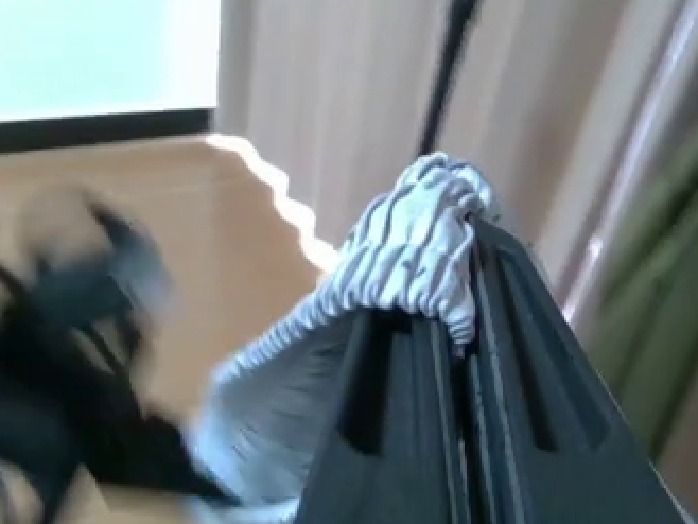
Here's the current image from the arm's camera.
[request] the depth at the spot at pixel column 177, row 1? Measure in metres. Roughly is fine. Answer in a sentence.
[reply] The depth at the spot at pixel column 177, row 1 is 1.9 m.
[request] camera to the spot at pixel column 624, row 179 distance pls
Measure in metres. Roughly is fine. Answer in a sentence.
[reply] The z-distance from the camera to the spot at pixel column 624, row 179 is 0.8 m.
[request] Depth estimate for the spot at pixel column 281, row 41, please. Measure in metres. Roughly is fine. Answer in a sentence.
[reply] Looking through the camera, the spot at pixel column 281, row 41 is about 1.3 m away.
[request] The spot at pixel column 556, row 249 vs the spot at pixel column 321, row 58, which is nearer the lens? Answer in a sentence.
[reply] Weighing the spot at pixel column 556, row 249 against the spot at pixel column 321, row 58 for camera distance, the nearer is the spot at pixel column 556, row 249.
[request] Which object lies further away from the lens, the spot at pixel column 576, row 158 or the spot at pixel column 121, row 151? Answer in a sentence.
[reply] Between the spot at pixel column 576, row 158 and the spot at pixel column 121, row 151, the greater distance from the camera belongs to the spot at pixel column 121, row 151.
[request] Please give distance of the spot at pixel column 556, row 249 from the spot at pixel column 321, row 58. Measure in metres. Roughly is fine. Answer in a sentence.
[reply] From the spot at pixel column 556, row 249 to the spot at pixel column 321, row 58 it is 0.6 m.
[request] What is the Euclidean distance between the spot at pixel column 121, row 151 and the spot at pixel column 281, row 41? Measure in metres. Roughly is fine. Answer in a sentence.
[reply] The spot at pixel column 281, row 41 lies at a distance from the spot at pixel column 121, row 151 of about 0.8 m.
